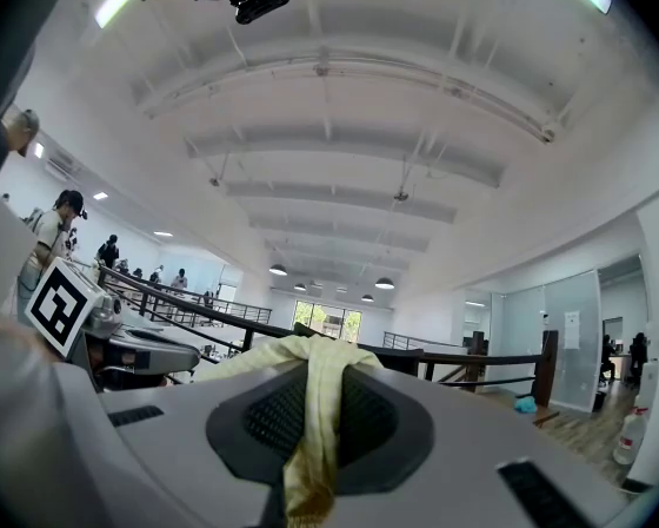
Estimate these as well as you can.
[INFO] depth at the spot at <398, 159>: 8.0 feet.
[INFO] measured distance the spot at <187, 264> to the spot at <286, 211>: 12.3 feet.
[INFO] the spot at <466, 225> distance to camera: 10.1 feet.
